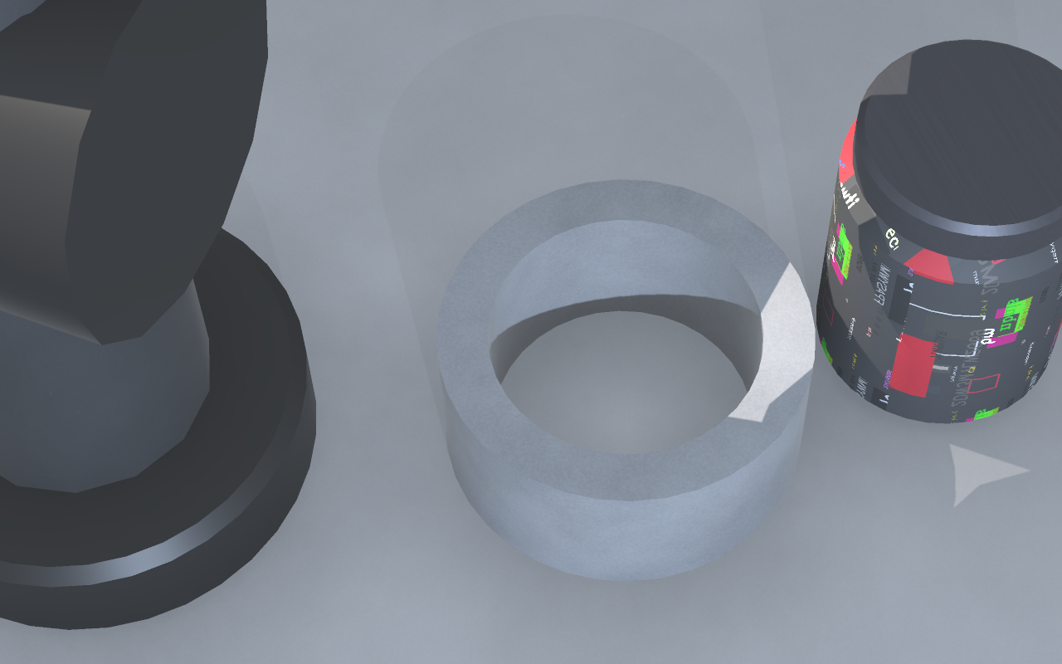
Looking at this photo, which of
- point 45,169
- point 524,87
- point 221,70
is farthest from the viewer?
point 524,87

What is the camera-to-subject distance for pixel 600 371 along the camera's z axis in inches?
26.82

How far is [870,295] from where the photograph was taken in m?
0.627

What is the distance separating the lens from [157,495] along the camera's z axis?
2.042 feet

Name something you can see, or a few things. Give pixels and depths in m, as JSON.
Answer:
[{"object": "jar", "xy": [947, 233], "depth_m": 0.589}]

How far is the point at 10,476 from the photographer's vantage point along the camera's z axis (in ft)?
2.040

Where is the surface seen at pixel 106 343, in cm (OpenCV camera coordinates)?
(-9.6, 0.3, 51.8)

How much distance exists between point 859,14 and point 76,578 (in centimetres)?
31.7

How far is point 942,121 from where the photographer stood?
604 mm

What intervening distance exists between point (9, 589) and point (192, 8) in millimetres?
192

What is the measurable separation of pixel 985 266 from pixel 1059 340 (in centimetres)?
9.5

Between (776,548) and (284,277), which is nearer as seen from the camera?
(776,548)

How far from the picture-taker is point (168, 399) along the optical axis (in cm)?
61.2

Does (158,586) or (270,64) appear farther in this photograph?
(270,64)

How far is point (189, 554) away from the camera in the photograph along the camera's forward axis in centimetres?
61.9

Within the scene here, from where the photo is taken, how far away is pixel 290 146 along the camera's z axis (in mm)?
728

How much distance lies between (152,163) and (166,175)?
0.010 meters

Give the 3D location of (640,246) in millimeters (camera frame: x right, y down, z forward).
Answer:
(32, -25, 663)
